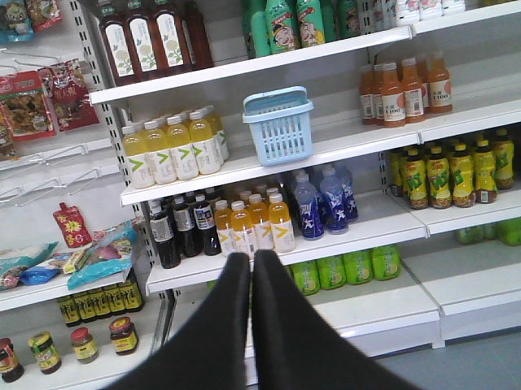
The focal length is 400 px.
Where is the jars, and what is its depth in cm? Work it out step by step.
Location: (80, 345)
Edges: (78, 328), (90, 362)
Apparent size = √((90 − 78)² + (362 − 328)²) = 36 px
Physical size ≈ 11.5 cm
Depth = focal length × physical size ÷ apparent size = 400 × 11.5 ÷ 36 = 127.8 cm
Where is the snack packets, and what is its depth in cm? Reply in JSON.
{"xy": [28, 97], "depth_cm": 133.8}
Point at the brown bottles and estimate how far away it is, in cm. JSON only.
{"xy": [151, 41], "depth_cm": 108.7}
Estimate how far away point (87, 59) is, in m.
1.371
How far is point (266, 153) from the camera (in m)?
1.118
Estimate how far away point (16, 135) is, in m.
1.354
